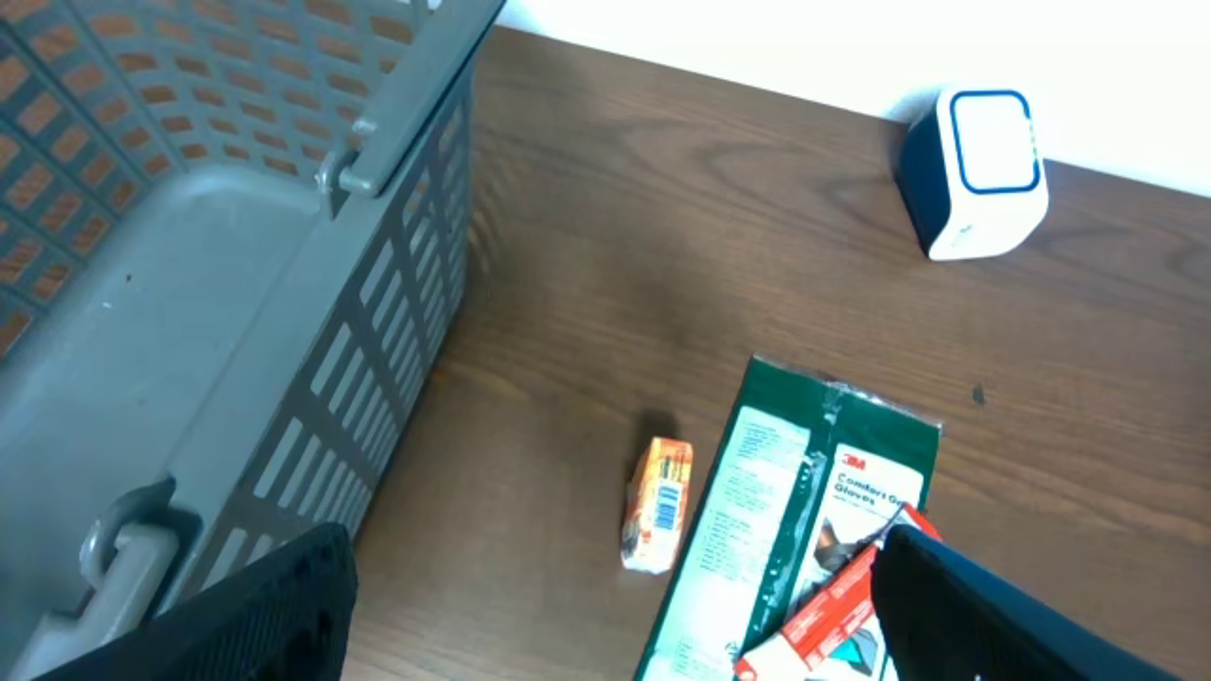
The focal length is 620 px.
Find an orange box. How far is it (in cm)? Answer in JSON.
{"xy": [657, 490], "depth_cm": 36.4}
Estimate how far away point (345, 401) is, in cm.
24.5
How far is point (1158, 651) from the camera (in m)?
0.41
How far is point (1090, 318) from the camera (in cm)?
51.4
